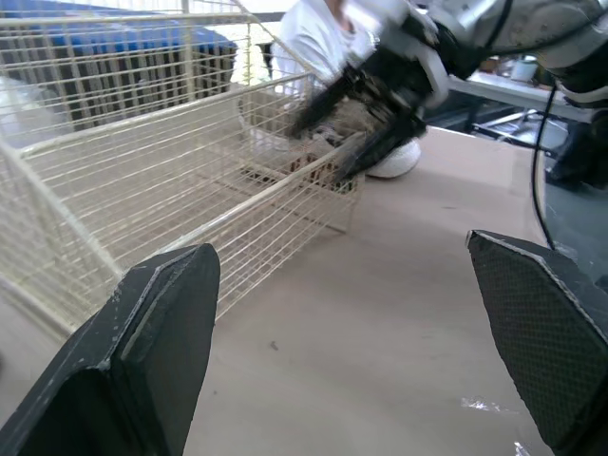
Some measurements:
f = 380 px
Q: Compared with the spot at 572,93, is the spot at 246,439 farther from the camera? Write 1 for yes and 0 for no.
A: 0
Q: Compared with the spot at 175,256, is the spot at 427,20 farther from the camera? Write 1 for yes and 0 for no.
A: 1
Q: Compared with the spot at 563,291, is the spot at 395,427 farther from the camera? Write 1 for yes and 0 for no.
A: 1
Q: I'd like the distance from the camera to the spot at 14,377. (Unit: m)
A: 0.216
Q: The spot at 175,256 to the spot at 14,377, how far (m)?
A: 0.214
Q: Distance, the spot at 395,427 to the spot at 563,291 (m)?
A: 0.181
